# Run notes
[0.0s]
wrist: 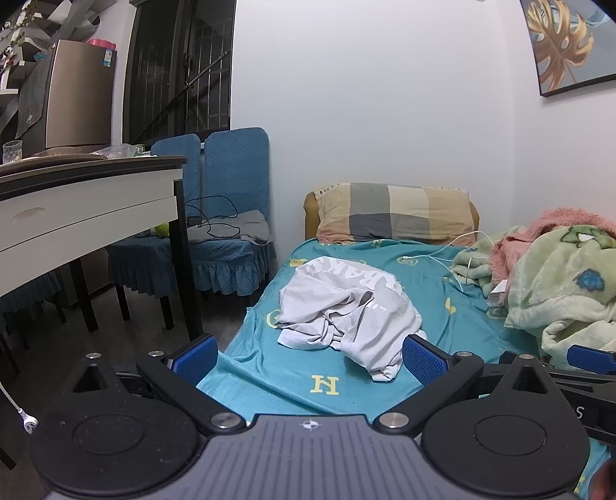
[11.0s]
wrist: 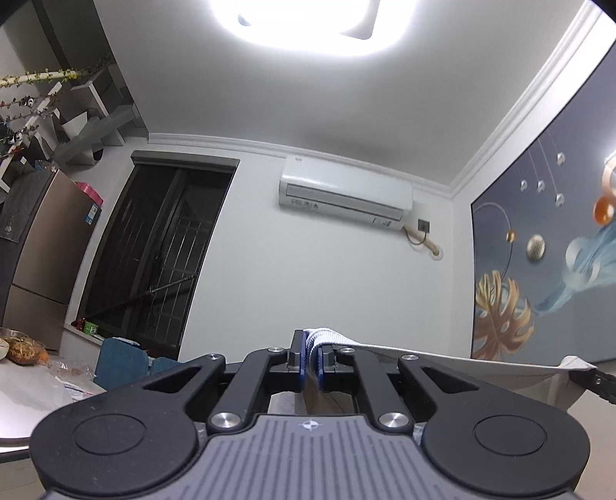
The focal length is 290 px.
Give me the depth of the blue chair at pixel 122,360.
134 centimetres.
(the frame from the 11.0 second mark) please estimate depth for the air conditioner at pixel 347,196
About 166 centimetres.
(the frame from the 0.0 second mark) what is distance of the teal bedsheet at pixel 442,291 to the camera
Looks like 70 centimetres.
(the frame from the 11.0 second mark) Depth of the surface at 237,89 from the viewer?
142 centimetres from the camera.
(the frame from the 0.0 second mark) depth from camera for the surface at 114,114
Around 145 centimetres.
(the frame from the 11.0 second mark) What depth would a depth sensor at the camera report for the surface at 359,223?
The camera is 182 centimetres from the surface at 359,223.
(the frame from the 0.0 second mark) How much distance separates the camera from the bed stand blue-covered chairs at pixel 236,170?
Approximately 141 centimetres.
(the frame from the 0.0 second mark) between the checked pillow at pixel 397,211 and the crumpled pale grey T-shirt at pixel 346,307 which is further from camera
the checked pillow
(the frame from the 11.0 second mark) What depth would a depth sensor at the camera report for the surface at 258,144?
192 centimetres.
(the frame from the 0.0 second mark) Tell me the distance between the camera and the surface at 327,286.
Roughly 59 centimetres.
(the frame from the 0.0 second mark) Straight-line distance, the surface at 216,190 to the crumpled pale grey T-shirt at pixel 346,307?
Around 116 centimetres.
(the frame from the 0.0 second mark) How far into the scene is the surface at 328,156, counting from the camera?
I'd say 136 centimetres.
